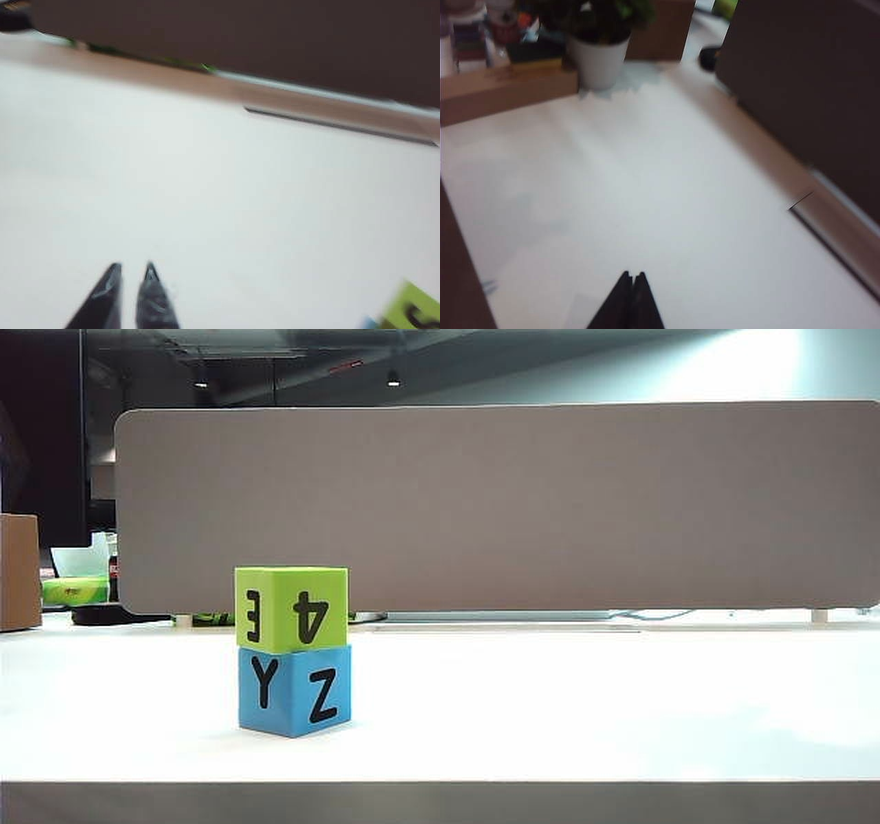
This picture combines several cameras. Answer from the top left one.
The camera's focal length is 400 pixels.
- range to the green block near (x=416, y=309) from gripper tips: 27.2 cm
